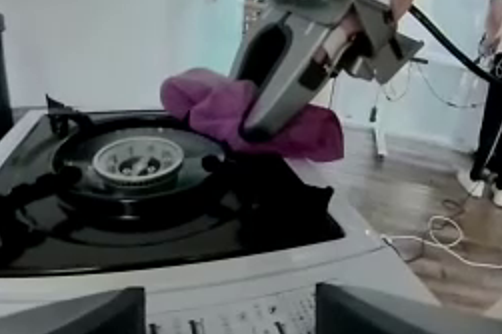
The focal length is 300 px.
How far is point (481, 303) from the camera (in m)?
1.012
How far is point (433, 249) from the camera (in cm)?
132.2
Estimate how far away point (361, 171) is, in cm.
201.0
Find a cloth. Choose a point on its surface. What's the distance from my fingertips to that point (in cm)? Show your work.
Where the fingertips would meet: pixel (256, 278), depth ≈ 11.0 cm
Cloth: pixel (221, 111), depth ≈ 24.1 cm
Ahead = object depth - fingertip depth = 24.1 - 11.0 = 13.1 cm
Right of the fingertips ≈ -2.0 cm
Down from the fingertips ≈ -7.7 cm
Distance = sqrt(ahead^2 + right^2 + down^2) = sqrt(13.1^2 + (-2.0)^2 + (-7.7)^2) = 15.3 cm
